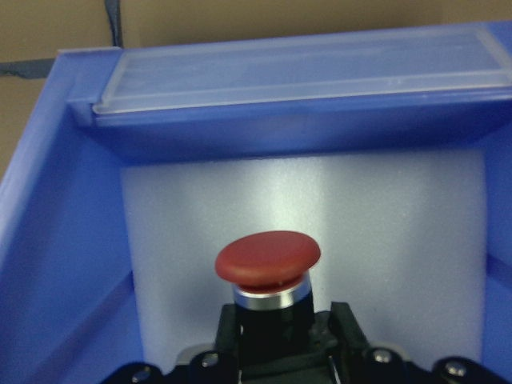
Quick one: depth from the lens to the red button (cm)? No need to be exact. 14
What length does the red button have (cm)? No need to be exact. 4
